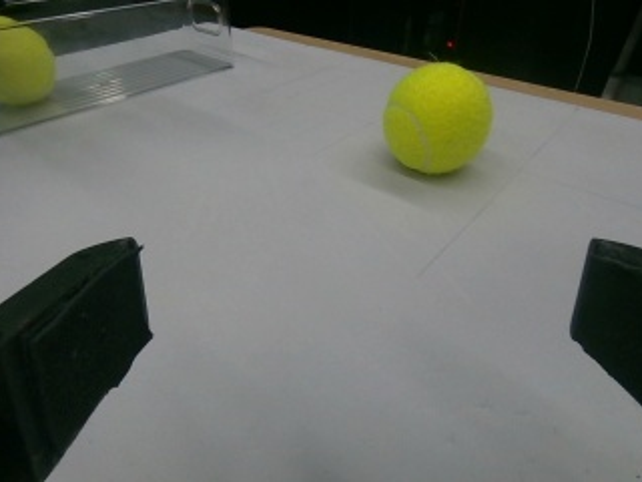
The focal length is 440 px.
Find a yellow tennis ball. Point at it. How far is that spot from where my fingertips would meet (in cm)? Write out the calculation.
Where the fingertips would meet: pixel (356, 266), depth: about 11.2 cm
Yellow tennis ball: pixel (436, 119), depth: about 24.3 cm
Forward = object depth - fingertip depth = 24.3 - 11.2 = 13.1 cm
Right of the fingertips: about 5.5 cm
Down from the fingertips: about -7.4 cm
Total distance = sqrt(forward^2 + right^2 + down^2) = sqrt(13.1^2 + 5.5^2 + (-7.4)^2) = 16.0 cm
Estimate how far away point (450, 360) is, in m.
0.169
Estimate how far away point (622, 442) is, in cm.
14.3
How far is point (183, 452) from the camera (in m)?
0.140
